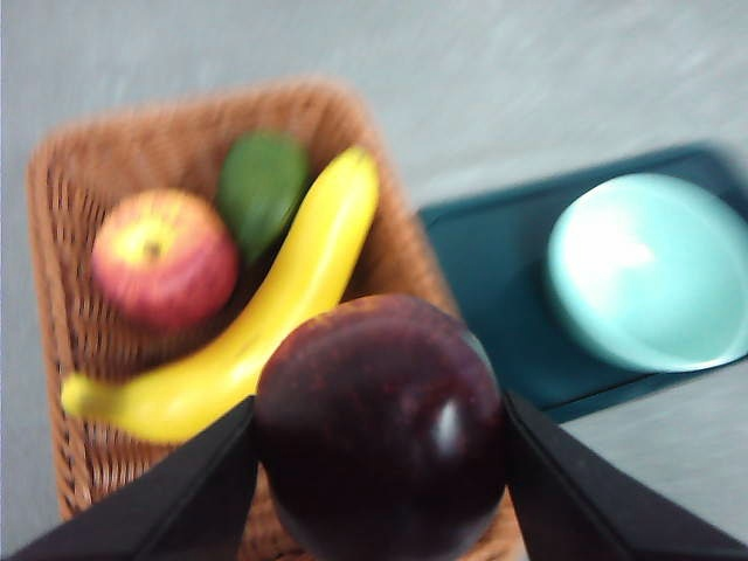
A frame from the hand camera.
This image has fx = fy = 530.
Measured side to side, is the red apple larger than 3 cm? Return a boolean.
true
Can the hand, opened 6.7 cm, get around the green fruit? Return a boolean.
true
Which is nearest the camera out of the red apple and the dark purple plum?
dark purple plum
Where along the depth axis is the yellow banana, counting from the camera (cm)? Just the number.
27.8
